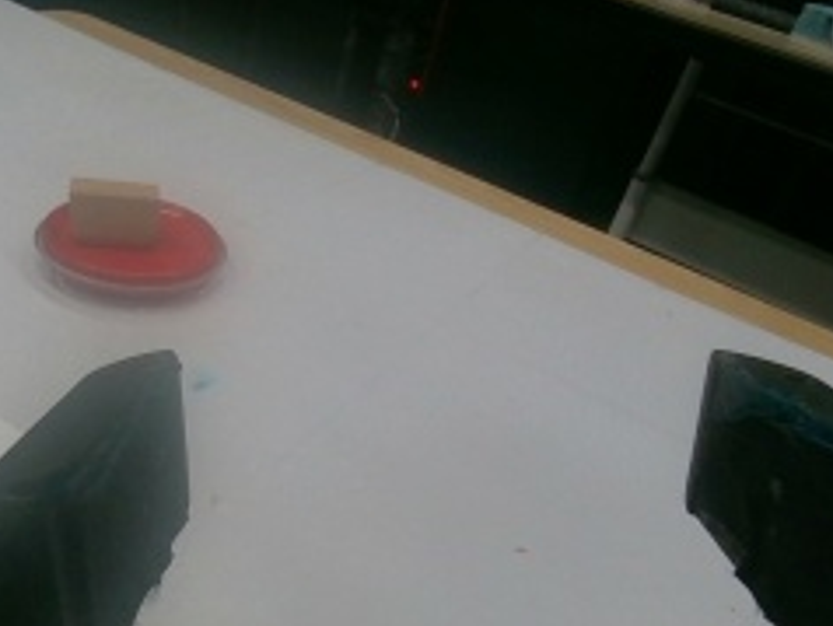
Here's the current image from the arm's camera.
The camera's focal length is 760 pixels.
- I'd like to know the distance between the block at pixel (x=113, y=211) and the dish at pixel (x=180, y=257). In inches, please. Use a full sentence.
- The distance of the block from the dish is about 1.3 inches.
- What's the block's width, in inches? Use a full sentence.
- Width-wise, the block comes in at 1.0 inches.
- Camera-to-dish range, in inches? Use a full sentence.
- The dish sits 12.9 inches from the camera.
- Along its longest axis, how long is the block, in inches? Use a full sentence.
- The longest measurement of the block is around 1.5 inches.
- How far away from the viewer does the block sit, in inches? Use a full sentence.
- Along the camera's viewing axis, the block is 12.3 inches out.
